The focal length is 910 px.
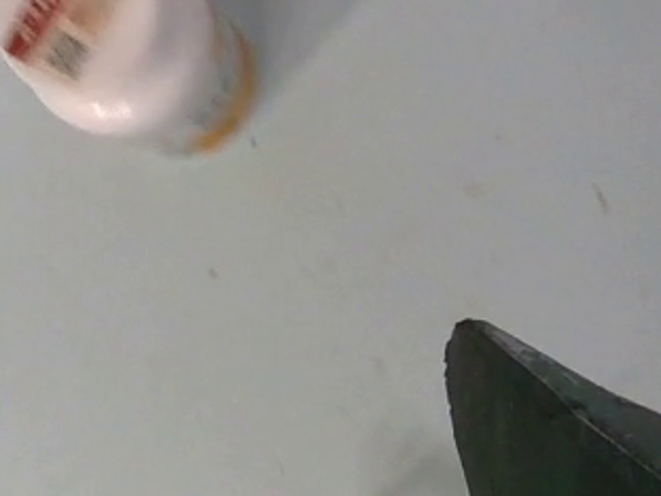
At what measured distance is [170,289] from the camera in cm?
30.3

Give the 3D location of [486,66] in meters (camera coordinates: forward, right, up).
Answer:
(0.293, 0.047, 0.057)

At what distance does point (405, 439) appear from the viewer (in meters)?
0.296

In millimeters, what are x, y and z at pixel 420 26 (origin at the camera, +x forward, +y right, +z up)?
(295, 27, 70)

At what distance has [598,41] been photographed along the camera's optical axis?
29.0 centimetres

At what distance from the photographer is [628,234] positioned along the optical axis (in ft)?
0.948

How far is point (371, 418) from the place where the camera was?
297 millimetres

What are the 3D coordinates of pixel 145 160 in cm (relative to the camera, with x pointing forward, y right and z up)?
(30.3, -6.3, 3.0)

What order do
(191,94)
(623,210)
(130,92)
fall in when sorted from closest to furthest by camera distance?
1. (130,92)
2. (191,94)
3. (623,210)

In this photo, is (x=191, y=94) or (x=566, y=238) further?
(x=566, y=238)

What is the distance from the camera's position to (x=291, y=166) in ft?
0.980

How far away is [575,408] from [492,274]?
186 mm

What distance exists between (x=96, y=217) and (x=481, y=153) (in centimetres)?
12.9

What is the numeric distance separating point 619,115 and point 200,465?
17.3 centimetres

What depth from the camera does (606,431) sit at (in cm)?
10.1

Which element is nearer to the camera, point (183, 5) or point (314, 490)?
point (183, 5)

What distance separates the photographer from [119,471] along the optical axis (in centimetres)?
30.5

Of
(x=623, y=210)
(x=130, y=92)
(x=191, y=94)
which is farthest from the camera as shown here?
(x=623, y=210)

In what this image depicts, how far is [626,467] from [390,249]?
20.5cm

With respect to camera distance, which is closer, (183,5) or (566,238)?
(183,5)

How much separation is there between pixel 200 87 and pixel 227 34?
25mm

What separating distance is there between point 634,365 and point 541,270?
0.128 ft

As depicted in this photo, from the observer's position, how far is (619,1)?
0.948ft
